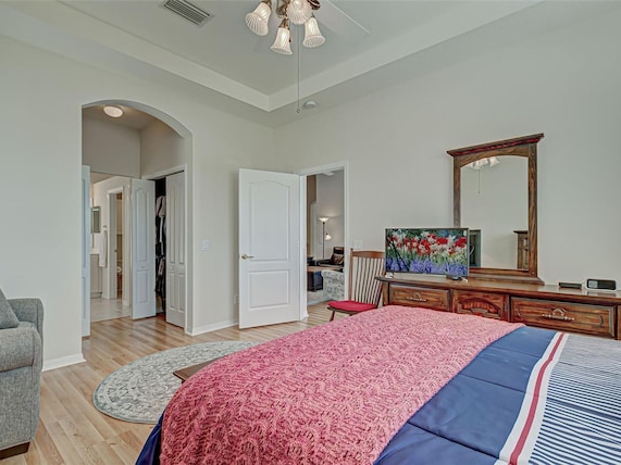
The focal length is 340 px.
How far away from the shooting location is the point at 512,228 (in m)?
2.84

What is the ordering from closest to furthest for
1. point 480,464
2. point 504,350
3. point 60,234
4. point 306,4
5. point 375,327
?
point 480,464, point 504,350, point 375,327, point 306,4, point 60,234

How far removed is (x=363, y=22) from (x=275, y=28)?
780 mm

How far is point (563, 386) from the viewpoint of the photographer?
0.99m

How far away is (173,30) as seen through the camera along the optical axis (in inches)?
120

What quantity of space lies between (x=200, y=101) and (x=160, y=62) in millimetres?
804

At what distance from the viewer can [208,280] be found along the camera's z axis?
4.24 metres

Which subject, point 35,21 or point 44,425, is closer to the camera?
point 44,425

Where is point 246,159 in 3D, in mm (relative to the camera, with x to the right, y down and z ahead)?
(-873, -1005, 4675)

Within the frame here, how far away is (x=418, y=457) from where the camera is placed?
69 centimetres

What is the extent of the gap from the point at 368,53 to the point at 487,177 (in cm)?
167

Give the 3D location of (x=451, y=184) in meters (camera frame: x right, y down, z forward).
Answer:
(1.35, -0.46, 3.21)

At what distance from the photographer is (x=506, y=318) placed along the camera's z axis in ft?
7.81

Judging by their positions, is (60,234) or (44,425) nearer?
(44,425)

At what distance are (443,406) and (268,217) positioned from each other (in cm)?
374

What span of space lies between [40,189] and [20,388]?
1875mm

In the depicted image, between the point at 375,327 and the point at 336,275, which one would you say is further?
the point at 336,275

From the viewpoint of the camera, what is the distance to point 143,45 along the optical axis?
3.20 metres

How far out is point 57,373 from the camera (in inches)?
116

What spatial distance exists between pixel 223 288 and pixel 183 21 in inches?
115

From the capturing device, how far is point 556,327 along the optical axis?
2.19 meters

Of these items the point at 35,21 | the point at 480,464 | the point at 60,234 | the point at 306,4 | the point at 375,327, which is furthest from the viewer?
the point at 60,234

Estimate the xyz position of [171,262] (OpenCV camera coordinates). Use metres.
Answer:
(-1.91, 0.41, 4.74)
